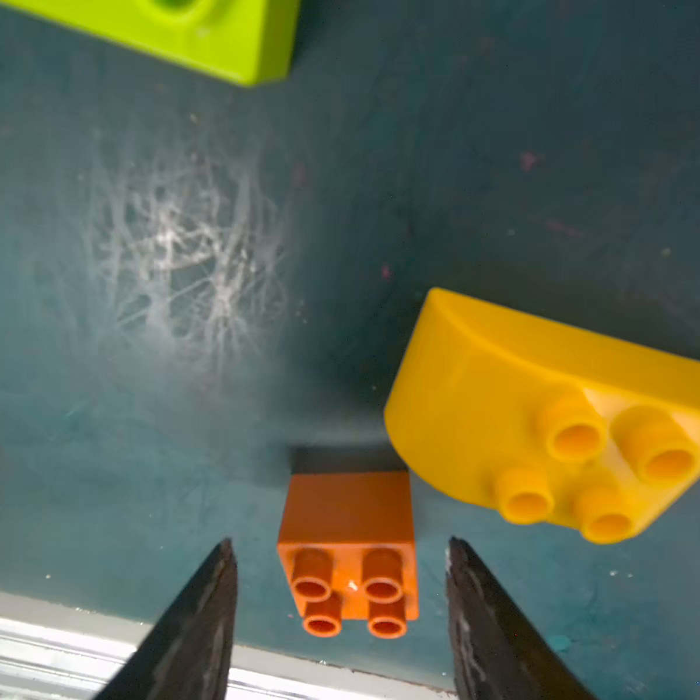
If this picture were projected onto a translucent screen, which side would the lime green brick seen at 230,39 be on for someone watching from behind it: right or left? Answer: right
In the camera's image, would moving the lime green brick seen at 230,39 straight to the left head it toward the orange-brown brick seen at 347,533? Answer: no
